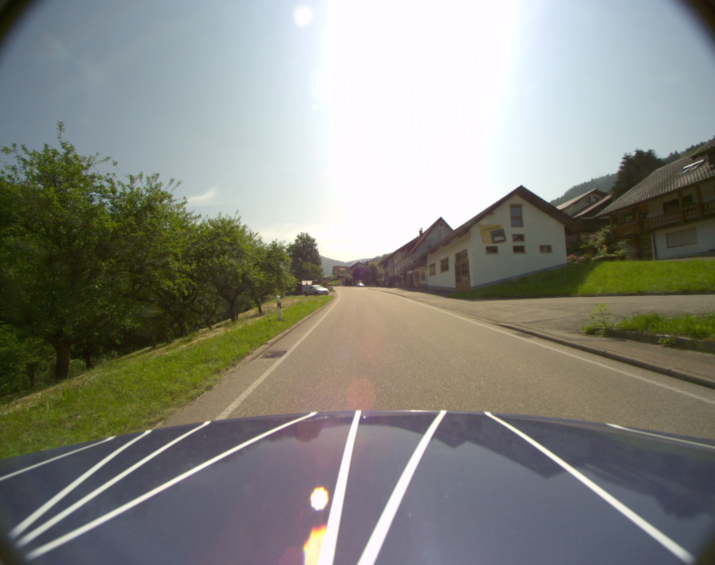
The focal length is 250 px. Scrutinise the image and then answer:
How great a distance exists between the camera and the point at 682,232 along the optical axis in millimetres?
21188

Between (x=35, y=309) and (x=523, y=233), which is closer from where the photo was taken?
(x=35, y=309)

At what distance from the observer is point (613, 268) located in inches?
626

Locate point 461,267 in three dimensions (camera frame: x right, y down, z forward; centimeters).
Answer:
(975, -171, 2381)

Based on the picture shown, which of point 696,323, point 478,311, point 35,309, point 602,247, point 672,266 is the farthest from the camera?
point 602,247

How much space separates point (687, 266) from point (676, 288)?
11.4 feet

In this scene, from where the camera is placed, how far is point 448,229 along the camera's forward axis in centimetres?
4647

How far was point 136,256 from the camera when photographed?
28.4ft

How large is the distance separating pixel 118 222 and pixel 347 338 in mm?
7304

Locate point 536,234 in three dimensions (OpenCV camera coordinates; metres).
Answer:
(15.67, -4.45, 22.09)

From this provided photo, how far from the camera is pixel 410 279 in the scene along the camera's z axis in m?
49.5

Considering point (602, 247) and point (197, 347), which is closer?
point (197, 347)

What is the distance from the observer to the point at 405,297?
24.5m

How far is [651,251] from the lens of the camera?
23425mm

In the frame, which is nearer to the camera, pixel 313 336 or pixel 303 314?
pixel 313 336

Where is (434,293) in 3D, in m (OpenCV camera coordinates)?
(7.84, 0.86, 25.93)

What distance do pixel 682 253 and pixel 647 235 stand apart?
3.91 metres

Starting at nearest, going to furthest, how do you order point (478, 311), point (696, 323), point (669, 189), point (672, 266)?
point (696, 323), point (478, 311), point (672, 266), point (669, 189)

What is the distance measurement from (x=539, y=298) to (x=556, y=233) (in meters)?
11.1

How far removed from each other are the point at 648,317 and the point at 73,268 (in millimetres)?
14408

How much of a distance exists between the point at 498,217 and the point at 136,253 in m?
24.5

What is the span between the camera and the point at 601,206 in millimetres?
47224

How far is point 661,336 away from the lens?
5297mm
